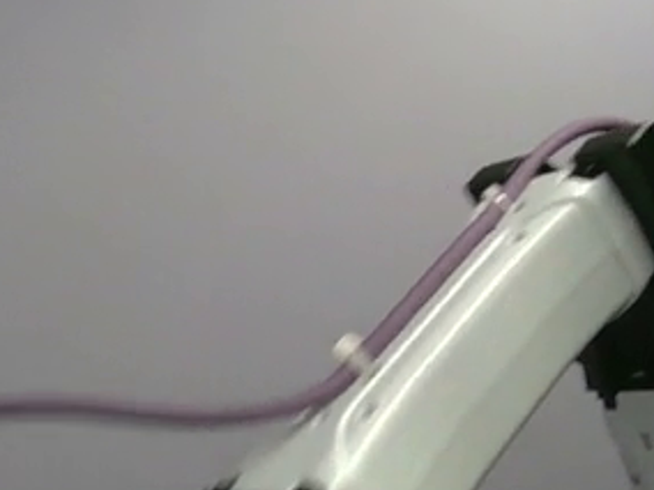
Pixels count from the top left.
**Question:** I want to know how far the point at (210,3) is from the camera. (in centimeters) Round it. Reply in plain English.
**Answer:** From where the picture was taken, the point at (210,3) is about 87 centimeters away.

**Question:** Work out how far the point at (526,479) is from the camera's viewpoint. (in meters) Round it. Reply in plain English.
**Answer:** The z-distance from the camera to the point at (526,479) is 0.78 meters.

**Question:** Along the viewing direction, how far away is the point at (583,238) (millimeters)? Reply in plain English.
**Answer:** The point at (583,238) has a depth from the camera of 370 millimeters.

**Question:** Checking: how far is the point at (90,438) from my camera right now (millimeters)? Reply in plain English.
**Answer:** The estimated depth of the point at (90,438) from the camera is 884 millimeters.

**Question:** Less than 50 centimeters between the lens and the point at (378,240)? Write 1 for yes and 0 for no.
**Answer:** 0

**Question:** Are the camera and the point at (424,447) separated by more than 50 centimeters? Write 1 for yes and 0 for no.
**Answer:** 0

